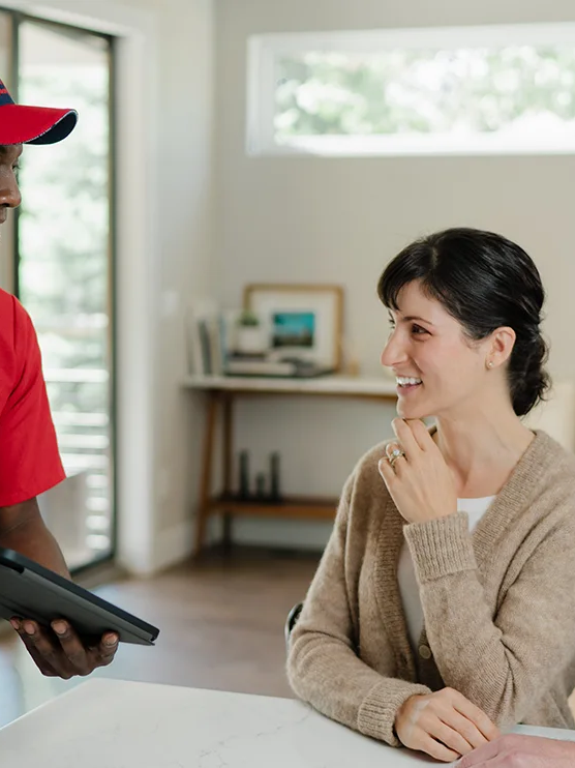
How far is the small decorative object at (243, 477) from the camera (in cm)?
661.7
